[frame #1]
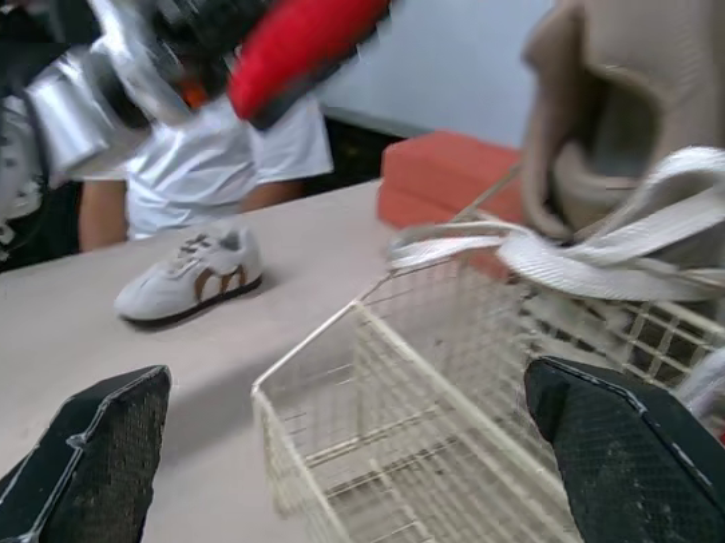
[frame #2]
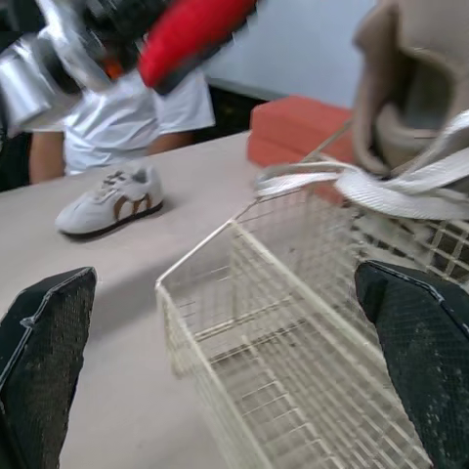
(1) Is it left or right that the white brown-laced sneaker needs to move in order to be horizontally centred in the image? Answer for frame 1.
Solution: right
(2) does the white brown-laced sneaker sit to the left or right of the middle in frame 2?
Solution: left
